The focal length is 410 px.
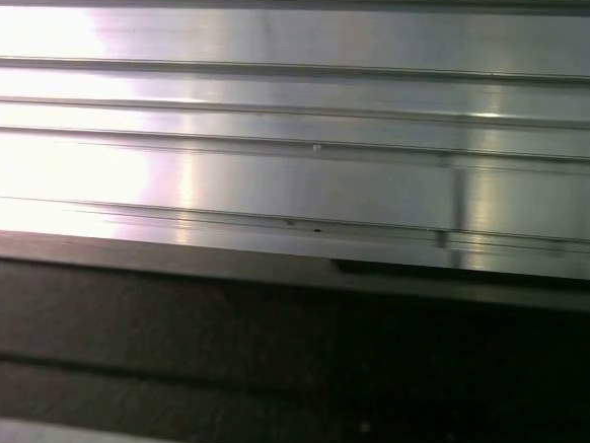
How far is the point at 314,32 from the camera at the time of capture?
0.699 ft

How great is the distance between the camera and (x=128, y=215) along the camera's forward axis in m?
0.230

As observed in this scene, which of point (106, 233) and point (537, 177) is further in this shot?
point (106, 233)

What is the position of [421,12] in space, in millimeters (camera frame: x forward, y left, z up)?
(207, -65, 107)

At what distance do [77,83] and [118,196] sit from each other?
0.223ft

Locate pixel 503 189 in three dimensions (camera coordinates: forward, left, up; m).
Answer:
(0.211, -0.108, 0.017)

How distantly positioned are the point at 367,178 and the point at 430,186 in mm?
33

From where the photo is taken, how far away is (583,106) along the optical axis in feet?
0.665

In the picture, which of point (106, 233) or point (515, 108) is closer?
point (515, 108)

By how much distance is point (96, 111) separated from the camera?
22.9cm

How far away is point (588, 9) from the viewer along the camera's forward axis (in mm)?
199

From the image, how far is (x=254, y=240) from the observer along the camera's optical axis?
22.3cm

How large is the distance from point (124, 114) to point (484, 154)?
0.198m

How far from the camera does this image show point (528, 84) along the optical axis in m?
0.205

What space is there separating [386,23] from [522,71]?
0.072m

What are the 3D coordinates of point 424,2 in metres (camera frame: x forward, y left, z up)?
(0.207, -0.066, 0.112)

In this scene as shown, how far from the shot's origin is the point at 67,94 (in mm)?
229

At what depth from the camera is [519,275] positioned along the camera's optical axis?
206mm

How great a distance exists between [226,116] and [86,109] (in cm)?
8.3

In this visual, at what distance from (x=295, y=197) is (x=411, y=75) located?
0.286 ft
